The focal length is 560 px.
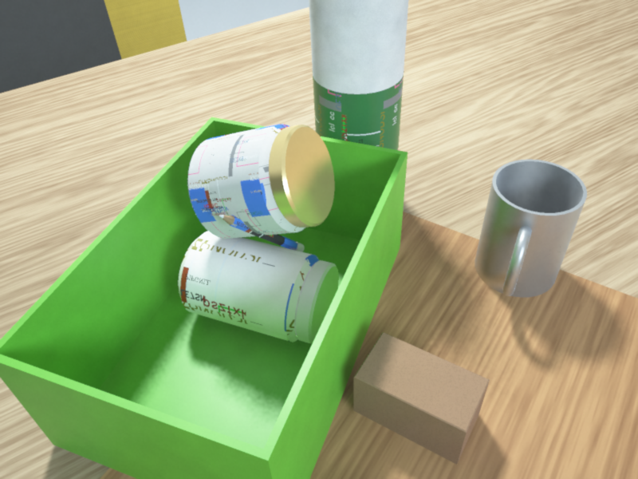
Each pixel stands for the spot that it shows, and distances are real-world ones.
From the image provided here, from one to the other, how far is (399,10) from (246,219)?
0.22m

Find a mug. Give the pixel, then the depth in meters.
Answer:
(527, 226), 0.469 meters

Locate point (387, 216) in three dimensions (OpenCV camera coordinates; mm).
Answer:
(58, -19, 473)

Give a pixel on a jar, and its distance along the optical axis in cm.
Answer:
[262, 180], 41.6 cm

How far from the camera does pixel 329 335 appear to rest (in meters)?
0.37

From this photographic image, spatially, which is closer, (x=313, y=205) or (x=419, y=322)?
(x=313, y=205)

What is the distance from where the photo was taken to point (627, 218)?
60.2cm

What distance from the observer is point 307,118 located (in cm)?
77.4

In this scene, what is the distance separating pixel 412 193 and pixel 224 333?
27.6cm

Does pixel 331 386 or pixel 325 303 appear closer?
pixel 331 386

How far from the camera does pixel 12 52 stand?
67.95 inches

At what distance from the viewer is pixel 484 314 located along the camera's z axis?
515 mm

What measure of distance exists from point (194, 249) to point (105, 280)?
0.07 m

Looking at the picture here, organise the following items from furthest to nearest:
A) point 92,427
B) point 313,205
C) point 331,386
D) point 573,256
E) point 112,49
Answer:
point 112,49, point 573,256, point 313,205, point 331,386, point 92,427

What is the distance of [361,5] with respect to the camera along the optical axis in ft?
1.49

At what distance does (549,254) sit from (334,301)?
0.733ft

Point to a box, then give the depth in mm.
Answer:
(419, 396), 401 mm

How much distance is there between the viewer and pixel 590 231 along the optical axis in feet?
1.93

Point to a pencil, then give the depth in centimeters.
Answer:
(273, 238), 47.1 centimeters

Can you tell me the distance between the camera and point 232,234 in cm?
46.5

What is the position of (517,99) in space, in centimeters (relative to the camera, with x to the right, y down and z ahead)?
(28.1, -19.8, 78.8)
